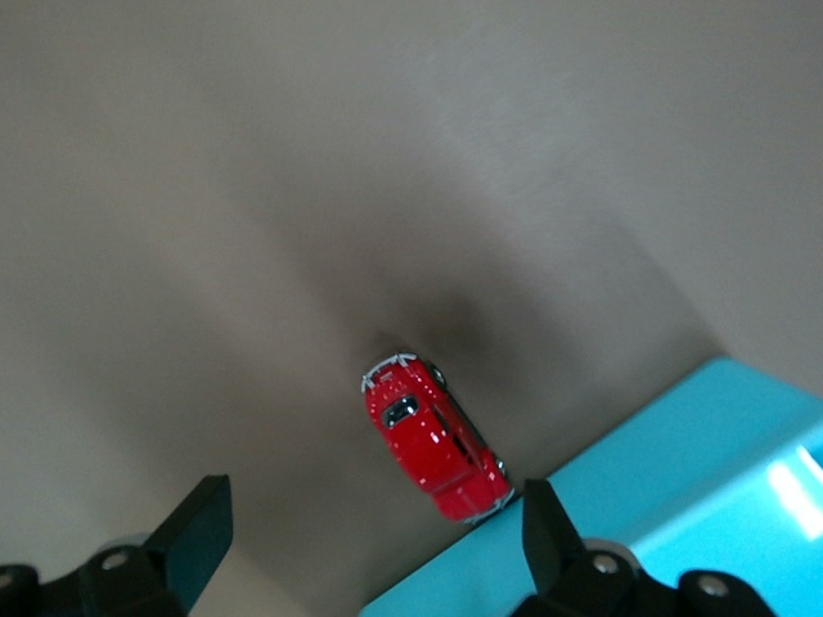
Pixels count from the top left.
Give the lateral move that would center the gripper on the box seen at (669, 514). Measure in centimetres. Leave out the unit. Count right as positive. 11.8
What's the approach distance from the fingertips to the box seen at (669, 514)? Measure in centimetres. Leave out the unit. 3.8
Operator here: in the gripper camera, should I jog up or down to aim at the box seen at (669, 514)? down
